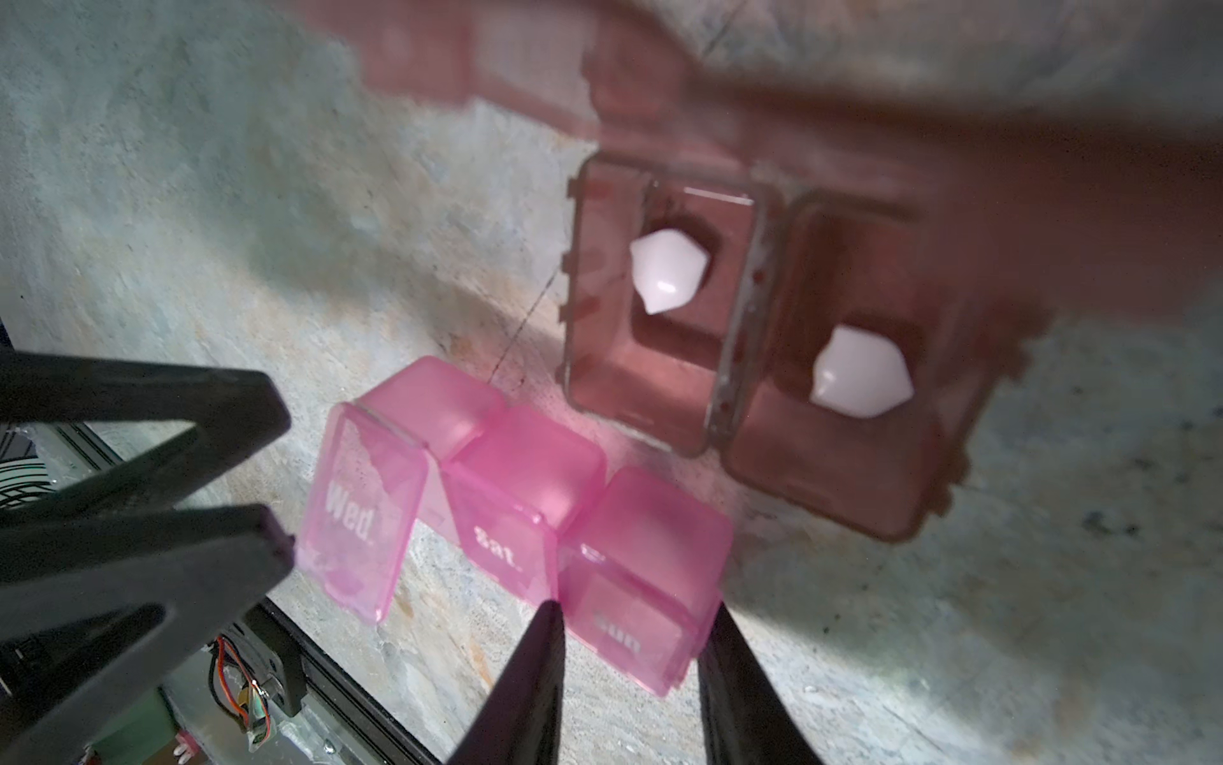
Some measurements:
The span of the white pill at pixel <669, 259> from edge to edge is 14 millimeters.
Looking through the camera, the white pill at pixel <669, 259> is about 75 millimeters away.
